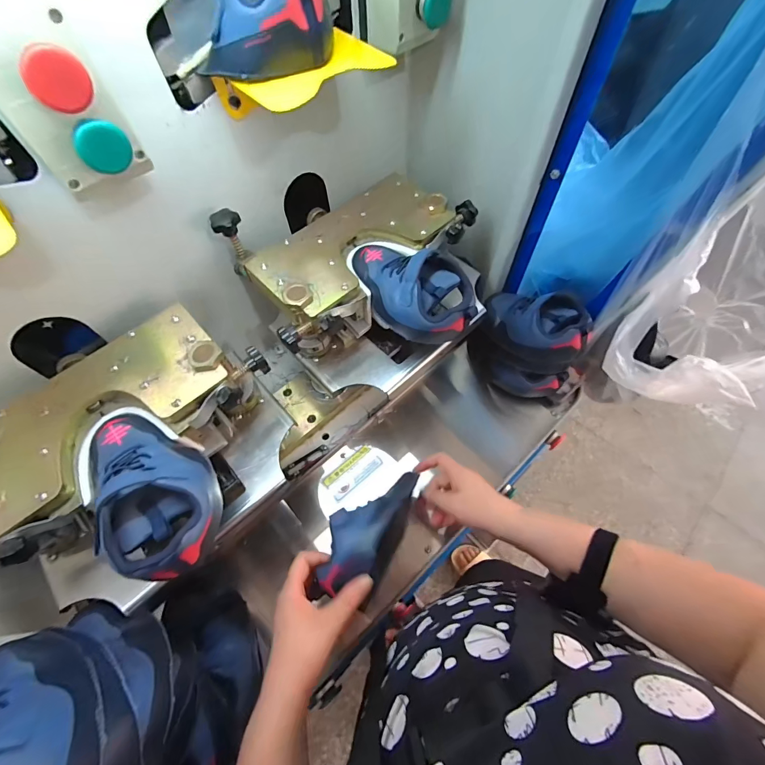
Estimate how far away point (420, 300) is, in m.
0.441
